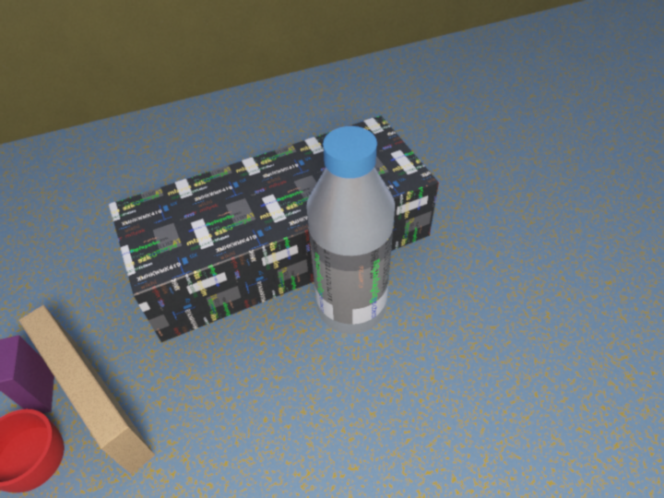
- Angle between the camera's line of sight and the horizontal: 51°
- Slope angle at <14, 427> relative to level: 84°
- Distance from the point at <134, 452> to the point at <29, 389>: 87 millimeters
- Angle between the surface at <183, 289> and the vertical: 0°
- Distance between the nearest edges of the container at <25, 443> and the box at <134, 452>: 20 millimeters
